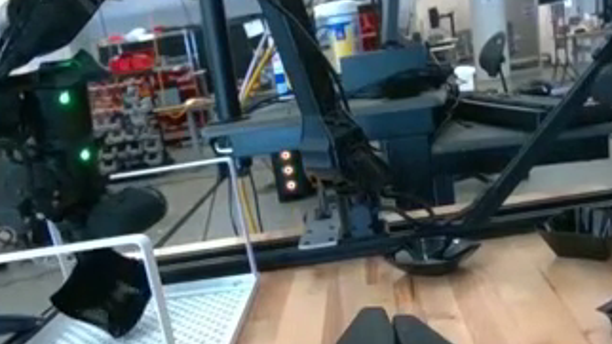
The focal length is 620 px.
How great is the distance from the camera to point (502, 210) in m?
0.596

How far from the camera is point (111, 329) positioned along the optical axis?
50.9 cm

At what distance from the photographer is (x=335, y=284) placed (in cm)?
50.7

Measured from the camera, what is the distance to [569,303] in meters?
0.405

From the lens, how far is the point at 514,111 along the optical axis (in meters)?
0.783

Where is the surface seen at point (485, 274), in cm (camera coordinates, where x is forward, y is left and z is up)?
(46.9, -14.1, -8.0)

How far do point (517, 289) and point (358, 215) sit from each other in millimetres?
232

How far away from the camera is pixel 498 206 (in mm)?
584

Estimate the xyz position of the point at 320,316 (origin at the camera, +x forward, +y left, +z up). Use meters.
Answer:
(0.456, -0.011, -0.109)

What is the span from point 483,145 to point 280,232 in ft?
0.935

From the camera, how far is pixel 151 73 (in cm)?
358.7

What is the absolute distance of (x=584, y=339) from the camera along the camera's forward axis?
0.362 metres

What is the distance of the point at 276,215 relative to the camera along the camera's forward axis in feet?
2.228

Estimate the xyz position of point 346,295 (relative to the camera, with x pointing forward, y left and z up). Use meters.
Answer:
(0.478, -0.033, -0.098)
